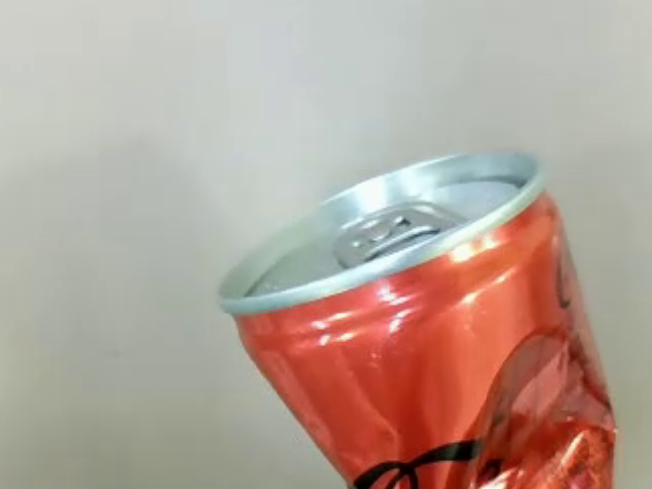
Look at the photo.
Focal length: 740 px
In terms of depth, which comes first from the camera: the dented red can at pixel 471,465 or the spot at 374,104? dented red can at pixel 471,465
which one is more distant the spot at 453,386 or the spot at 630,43 spot at 630,43
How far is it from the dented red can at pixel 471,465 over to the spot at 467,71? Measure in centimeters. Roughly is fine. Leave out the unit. 11
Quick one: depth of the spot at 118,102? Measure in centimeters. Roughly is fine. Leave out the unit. 18
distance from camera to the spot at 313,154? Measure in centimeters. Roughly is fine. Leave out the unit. 18
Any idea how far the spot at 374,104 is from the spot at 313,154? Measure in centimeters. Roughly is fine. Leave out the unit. 2
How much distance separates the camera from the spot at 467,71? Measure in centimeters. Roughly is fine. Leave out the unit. 18
